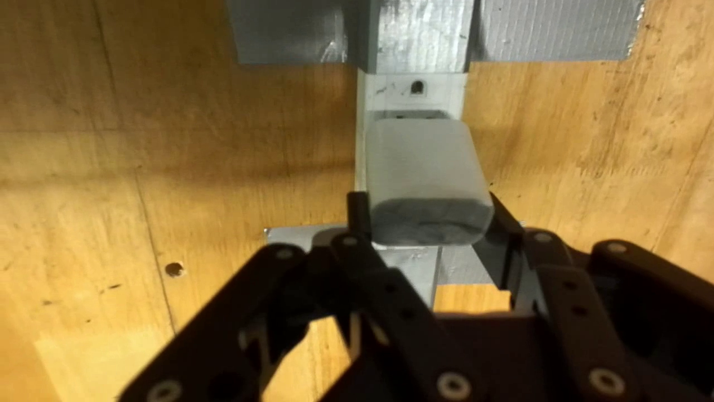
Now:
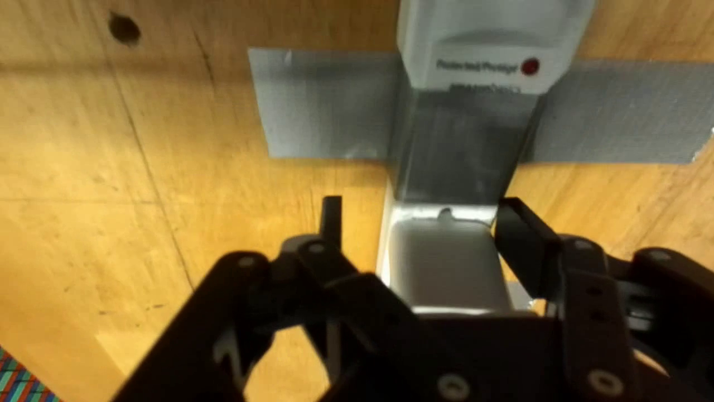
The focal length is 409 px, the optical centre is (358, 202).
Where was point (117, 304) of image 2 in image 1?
[66, 286]
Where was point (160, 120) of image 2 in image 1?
[130, 22]
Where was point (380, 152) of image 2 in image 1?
[348, 53]
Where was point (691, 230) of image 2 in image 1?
[647, 141]
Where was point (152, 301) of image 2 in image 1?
[108, 278]
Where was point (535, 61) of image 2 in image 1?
out of view
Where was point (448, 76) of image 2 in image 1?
out of view
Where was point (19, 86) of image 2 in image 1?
out of view
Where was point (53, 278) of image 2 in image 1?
out of view
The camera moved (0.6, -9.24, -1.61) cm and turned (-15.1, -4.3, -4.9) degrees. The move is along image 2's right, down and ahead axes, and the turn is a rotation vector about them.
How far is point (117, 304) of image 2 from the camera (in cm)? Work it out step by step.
Same point in image 1: (66, 286)
Lens distortion: small
Corrected for the turn = (66, 286) rotated by (15.1, 4.3, 4.9) degrees = (112, 153)
Disparity in y = 153 - 304 = -151 px
Pixels from centre = 153 - 202 = -49 px
Depth = (focal length * move down - pixels from centre * move ahead) / disparity = (409 * (-9.24) - (-49) * (-1.61)) / (-151) = (-3779.16 - 78.89) / (-151) = -3858.05 / (-151) = 25.6 cm
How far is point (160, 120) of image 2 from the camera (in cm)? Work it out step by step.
Same point in image 1: (130, 22)
Lens distortion: small
Corrected for the turn = (130, 22) rotated by (15.1, 4.3, 4.9) degrees = (156, -138)
Disparity in y = -138 - 120 = -258 px
Pixels from centre = -138 - 202 = -340 px
Depth = (focal length * move down - pixels from centre * move ahead) / disparity = (409 * (-9.24) - (-340) * (-1.61)) / (-258) = (-3779.16 - 547.4) / (-258) = -4326.56 / (-258) = 16.8 cm
